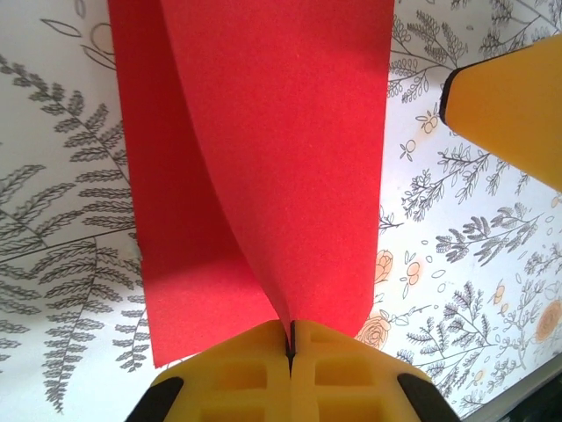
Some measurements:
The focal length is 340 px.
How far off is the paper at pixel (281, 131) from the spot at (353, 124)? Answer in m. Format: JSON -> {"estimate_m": 0.031}
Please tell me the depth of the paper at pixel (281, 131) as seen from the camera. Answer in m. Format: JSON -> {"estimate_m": 0.115}
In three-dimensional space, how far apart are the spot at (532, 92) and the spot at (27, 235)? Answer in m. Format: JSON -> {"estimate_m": 0.126}
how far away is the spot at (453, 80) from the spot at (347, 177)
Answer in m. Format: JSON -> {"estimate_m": 0.052}
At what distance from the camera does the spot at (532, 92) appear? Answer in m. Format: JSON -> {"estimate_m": 0.073}
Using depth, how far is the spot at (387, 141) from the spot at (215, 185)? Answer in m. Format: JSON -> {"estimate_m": 0.076}
